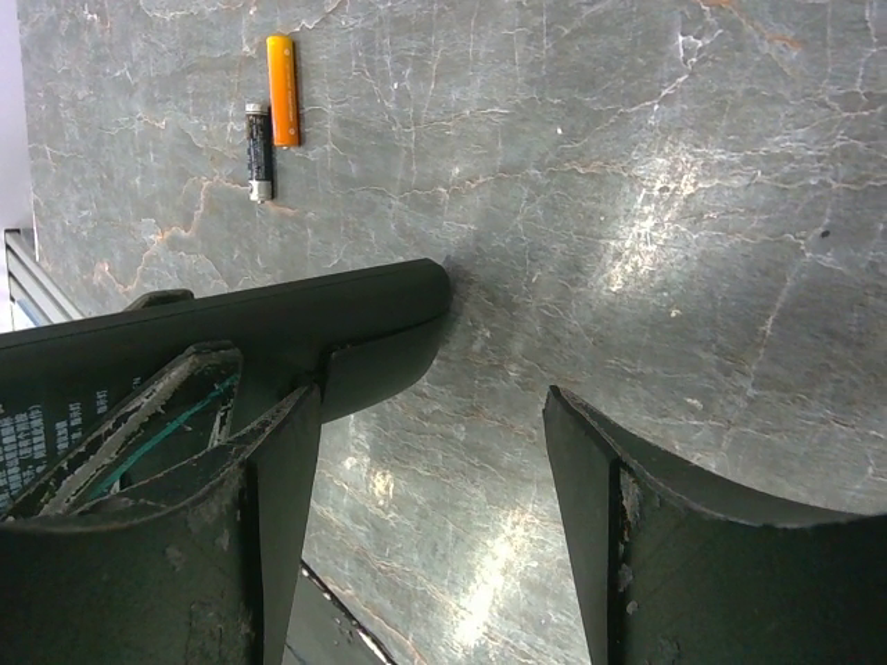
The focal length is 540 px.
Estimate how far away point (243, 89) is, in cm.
25.1
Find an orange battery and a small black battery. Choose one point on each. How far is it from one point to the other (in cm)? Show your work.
Orange battery: pixel (282, 49), depth: about 21.8 cm
Small black battery: pixel (259, 160), depth: about 24.2 cm
Offset across the image: about 4.1 cm
Depth offset = 24.2 - 21.8 = 2.4 cm
Straight-line distance = sqrt(offset across the image^2 + depth offset^2) = sqrt(4.1^2 + 2.4^2) = 4.8 cm
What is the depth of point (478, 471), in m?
0.206
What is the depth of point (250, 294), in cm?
13.9
